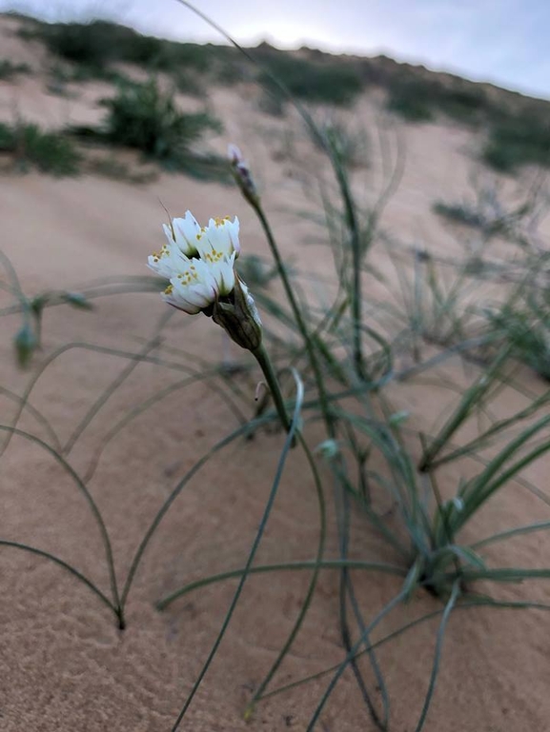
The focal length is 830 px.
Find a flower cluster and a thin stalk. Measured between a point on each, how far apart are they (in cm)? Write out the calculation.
Flower cluster: at (208, 275), depth ≈ 20.2 cm
Thin stalk: at (252, 552), depth ≈ 21.9 cm
Difference in the image plane ≈ 7.2 cm
Depth difference = 21.9 − 20.2 = 1.7 cm
Straight-line distance = √(difference in the image plane² + depth difference²) = √(7.2² + 1.7²) = 7.4 cm
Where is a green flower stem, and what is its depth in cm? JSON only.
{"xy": [295, 309], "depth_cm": 30.2}
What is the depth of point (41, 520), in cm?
30.0
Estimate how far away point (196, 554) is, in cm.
30.4
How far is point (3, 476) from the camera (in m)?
0.314
